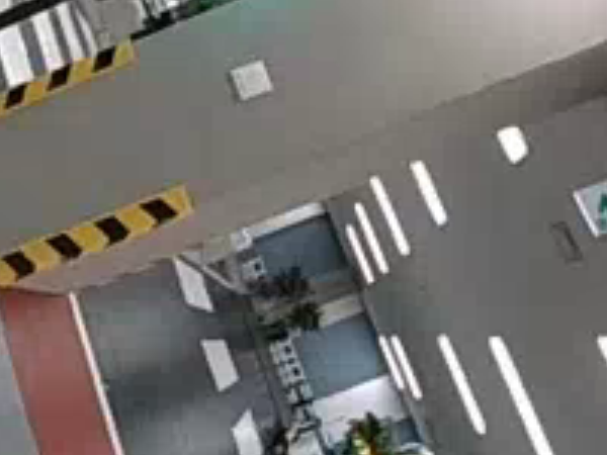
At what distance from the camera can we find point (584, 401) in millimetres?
5145

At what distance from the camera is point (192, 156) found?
7.720ft

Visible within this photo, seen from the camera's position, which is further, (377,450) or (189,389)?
(377,450)

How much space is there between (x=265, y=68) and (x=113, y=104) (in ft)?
1.92

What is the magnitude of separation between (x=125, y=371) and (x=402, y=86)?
7.779 feet

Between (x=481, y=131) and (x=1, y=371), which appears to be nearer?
(x=1, y=371)

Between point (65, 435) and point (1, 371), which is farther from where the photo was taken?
point (65, 435)

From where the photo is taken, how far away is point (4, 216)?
2.32 meters

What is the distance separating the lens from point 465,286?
687.2 cm

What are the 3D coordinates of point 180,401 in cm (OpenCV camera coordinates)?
(-92.5, 130.0, 486.1)

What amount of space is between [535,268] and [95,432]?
129.51 inches

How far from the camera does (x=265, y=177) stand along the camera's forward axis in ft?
7.74

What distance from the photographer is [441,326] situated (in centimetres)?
852.0

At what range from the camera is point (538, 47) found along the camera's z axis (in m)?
2.40

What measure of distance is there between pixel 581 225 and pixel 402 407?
838.6 cm

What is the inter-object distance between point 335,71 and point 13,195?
1.27 meters

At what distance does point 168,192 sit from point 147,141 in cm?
21.6

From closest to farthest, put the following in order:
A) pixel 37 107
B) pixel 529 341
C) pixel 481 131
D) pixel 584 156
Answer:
pixel 37 107 < pixel 481 131 < pixel 584 156 < pixel 529 341

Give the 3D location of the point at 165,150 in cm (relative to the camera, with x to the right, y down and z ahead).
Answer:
(-50.8, -28.3, 235.8)

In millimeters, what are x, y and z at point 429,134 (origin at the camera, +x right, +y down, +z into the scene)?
(478, -366, 2692)

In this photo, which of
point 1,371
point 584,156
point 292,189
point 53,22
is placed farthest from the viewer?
point 53,22

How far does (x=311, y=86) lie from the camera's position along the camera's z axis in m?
2.39

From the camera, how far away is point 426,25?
242.6cm
